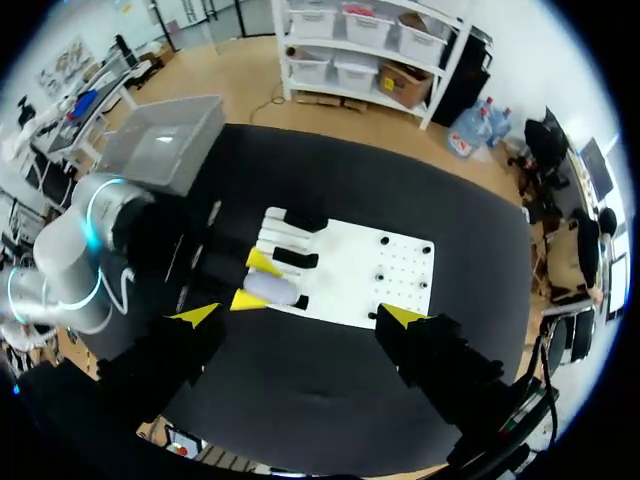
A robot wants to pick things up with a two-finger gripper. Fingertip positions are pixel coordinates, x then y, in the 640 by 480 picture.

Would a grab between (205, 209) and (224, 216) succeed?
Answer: Yes

